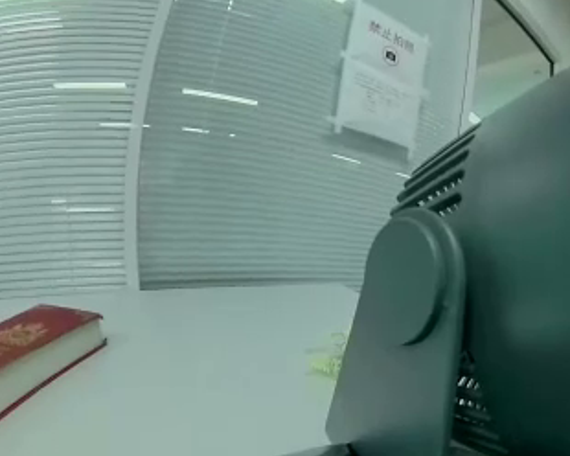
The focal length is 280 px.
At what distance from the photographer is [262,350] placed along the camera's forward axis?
42.3 centimetres

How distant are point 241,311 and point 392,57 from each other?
3.269ft

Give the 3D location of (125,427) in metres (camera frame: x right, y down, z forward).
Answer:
(-0.182, 0.188, 0.240)

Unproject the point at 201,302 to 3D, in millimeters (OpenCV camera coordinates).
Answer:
(-201, 165, 657)

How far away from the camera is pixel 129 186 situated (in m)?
0.739

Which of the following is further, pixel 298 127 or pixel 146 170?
pixel 298 127

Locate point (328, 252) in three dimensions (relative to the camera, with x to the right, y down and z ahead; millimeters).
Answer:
(143, 81, 945)

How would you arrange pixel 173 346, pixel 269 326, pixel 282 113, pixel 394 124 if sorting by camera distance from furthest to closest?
pixel 394 124 > pixel 282 113 > pixel 269 326 > pixel 173 346

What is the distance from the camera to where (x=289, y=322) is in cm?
54.1

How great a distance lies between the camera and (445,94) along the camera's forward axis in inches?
41.69

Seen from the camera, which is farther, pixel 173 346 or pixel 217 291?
pixel 217 291

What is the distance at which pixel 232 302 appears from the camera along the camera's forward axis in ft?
2.160

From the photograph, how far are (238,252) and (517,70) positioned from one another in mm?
2130

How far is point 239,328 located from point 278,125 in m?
0.606

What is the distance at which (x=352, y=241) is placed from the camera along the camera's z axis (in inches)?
38.23

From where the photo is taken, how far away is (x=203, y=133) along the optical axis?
808mm

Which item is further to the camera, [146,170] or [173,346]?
[146,170]

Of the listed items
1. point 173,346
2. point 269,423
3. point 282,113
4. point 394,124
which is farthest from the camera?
point 394,124

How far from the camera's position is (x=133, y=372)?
1.143 ft

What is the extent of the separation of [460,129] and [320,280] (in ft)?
2.991

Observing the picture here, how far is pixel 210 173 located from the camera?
82.1cm

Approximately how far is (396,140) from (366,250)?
0.424 metres

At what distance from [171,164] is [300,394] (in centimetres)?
68.9
